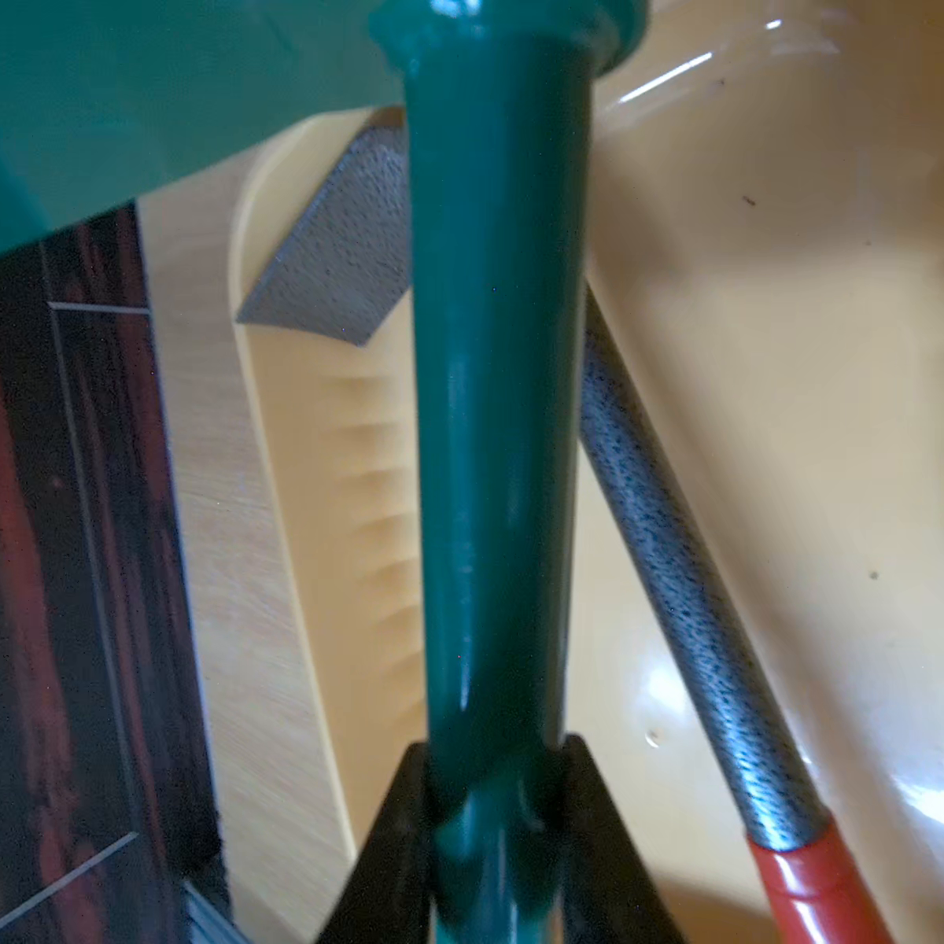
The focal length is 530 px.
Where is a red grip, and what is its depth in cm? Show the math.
Location: (817, 890)
Edges: (771, 909), (861, 878)
Size in pixels = sqrt((861 - 771)**2 + (909 - 878)**2) = 95 px
True size ~ 2.3 cm
Distance = focal length * true size / size in pixels = 530 * 2.3 / 95 = 12.8 cm
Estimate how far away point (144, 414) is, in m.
0.48
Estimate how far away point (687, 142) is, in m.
0.17
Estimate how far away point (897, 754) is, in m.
0.17
